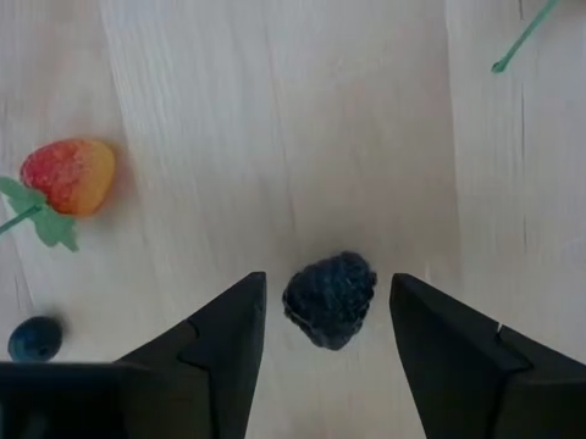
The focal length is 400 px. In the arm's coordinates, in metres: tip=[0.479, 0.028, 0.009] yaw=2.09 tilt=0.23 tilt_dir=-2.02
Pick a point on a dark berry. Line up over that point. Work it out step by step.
Dark berry: pixel (329, 300)
Going straight down, the gripper lands at: (326, 292)
Offset right in the image ≈ 0.000 m
Offset up in the image ≈ -0.001 m
Image right, in the arm's axes = (cos(yaw), sin(yaw)) = (cos(2.09), sin(2.09)) = (-0.496, 0.868)
Image up, in the arm's axes = (-sin(yaw), cos(yaw)) = (-0.868, -0.496)
Move = offset right × image right + offset up × image up = 0.000 × (-0.496, 0.868) + (-0.001) × (-0.868, -0.496) = (0.001, 0.000) m
New position = tip + move = (0.479, 0.028) + (0.001, 0.000) = (0.480, 0.028) m
Distance to move = √(0.001² + 0.000²) = 0.001 m
Already lined up (within 0.02 m)? 0.001 < 0.02, so yes
